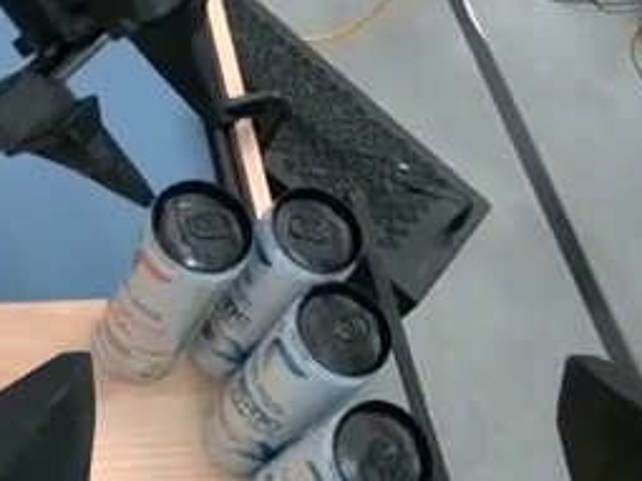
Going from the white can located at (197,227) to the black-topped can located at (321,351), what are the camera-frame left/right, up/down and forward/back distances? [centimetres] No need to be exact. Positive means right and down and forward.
[6, 6, -1]

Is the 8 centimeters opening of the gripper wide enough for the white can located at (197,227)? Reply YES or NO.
YES.

